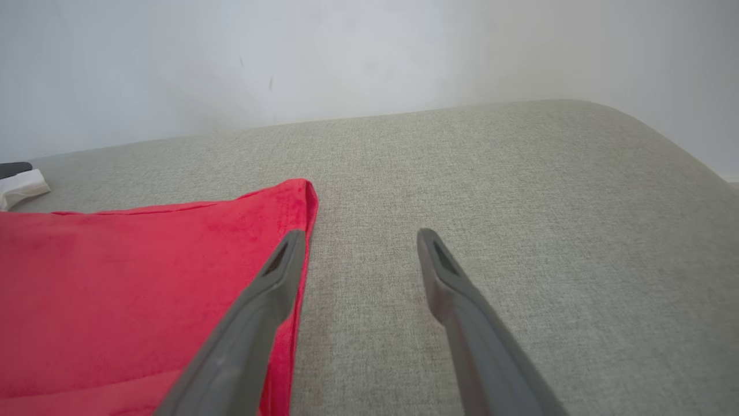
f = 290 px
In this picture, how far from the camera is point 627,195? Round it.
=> 7 in
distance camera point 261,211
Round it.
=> 7 in
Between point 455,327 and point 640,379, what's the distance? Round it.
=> 4 in
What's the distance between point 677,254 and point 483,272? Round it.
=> 4 in
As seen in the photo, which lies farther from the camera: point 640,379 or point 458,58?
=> point 458,58
